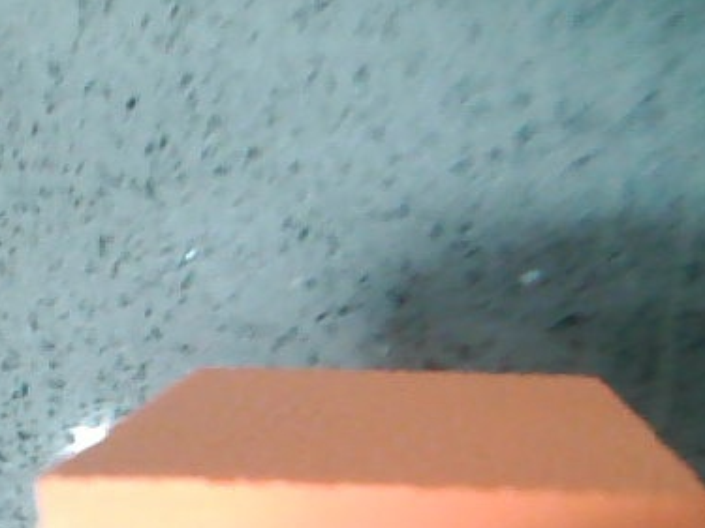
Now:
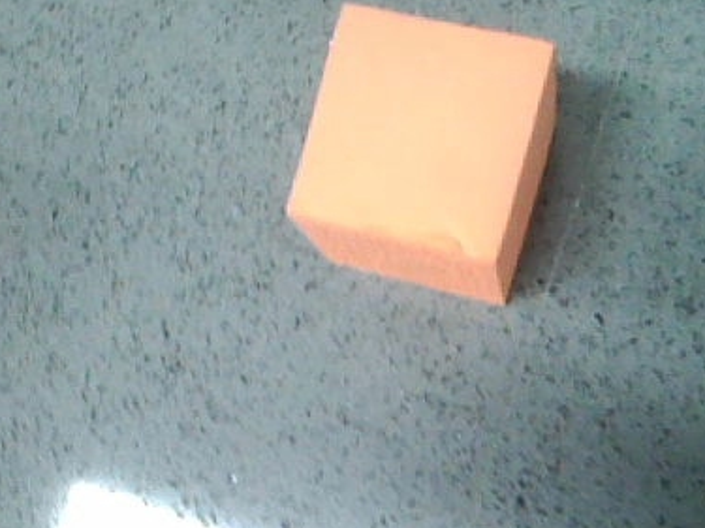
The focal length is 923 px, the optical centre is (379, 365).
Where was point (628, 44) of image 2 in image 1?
[695, 207]
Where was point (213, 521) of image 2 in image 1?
out of view
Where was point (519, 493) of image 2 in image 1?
out of view
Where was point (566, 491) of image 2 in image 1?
out of view
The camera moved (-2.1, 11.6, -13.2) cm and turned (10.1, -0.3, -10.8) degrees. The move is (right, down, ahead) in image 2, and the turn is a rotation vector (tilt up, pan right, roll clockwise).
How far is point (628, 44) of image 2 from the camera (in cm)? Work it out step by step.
Match in image 1: (695, 207)
Lens distortion: small
Without the rotation = (695, 207) rotated by (-10.1, 0.3, 10.8) degrees = (706, 432)
Shift in y = 432 − 44 = 388 px
Pixels from centre = 432 − 365 = 67 px
Depth = (focal length × move down − pixels from centre × move ahead) / shift = (923 × 11.6 − 67 × (-13.2)) / 388 = (10706.8 − (-884.4)) / 388 = 11591.2 / 388 = 29.9 cm
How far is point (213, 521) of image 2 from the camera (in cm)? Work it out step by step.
Match in image 1: out of view, so can't triangulate
Depth by eye ≈ 30.6 cm
